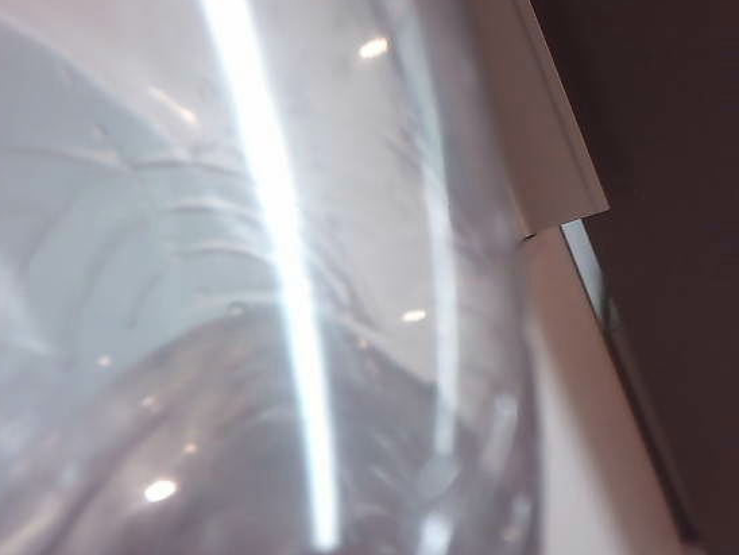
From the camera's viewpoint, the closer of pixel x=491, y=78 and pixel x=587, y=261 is pixel x=491, y=78.
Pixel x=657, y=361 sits 47.5 cm from the camera.
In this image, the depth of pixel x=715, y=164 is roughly 39.5 cm.
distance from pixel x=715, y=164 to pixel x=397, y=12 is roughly 22.5 cm
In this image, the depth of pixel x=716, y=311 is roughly 43.1 cm.
